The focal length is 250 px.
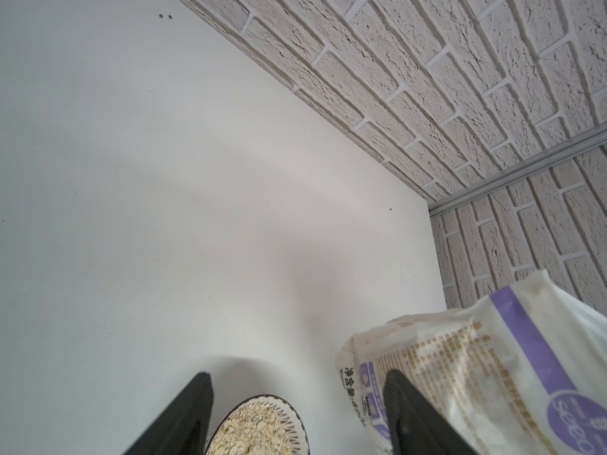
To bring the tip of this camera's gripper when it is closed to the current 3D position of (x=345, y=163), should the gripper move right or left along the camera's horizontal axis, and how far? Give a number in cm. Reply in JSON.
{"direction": "right", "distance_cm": 9.4}

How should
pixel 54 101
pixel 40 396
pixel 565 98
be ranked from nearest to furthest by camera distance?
pixel 40 396
pixel 54 101
pixel 565 98

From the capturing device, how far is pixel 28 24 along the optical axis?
10.93 inches

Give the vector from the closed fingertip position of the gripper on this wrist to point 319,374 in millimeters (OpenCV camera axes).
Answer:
(23, 141, 259)

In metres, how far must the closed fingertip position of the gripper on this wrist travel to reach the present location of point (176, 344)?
0.22

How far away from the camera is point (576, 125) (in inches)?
22.87

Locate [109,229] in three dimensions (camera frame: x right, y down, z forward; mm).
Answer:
(-198, 2, 258)

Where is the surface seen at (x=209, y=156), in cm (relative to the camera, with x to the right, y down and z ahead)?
(-13.4, -9.5, 36.3)

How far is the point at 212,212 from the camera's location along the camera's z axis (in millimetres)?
335

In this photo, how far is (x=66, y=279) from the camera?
0.23 metres

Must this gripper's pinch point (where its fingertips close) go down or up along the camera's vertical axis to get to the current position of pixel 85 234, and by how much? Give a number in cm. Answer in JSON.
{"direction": "up", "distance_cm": 4.6}

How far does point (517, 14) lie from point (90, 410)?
74.0cm

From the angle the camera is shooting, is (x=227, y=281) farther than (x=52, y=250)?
Yes

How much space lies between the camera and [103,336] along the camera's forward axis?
22.7 centimetres

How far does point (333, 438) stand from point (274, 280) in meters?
0.21

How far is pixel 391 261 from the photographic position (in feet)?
1.86

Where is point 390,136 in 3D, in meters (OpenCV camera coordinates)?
(0.213, -0.209, 0.631)

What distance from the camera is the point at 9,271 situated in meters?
0.20

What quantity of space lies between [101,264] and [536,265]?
83.2 centimetres

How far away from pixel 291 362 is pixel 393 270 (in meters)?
0.32

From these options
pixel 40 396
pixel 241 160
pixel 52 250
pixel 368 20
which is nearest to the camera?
pixel 40 396

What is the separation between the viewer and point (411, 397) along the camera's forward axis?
0.250 ft

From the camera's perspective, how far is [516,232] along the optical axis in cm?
66.0

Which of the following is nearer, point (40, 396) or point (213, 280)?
point (40, 396)

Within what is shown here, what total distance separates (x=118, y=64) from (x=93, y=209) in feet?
0.63

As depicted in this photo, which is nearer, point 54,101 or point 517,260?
point 54,101

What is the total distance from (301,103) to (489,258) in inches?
24.37
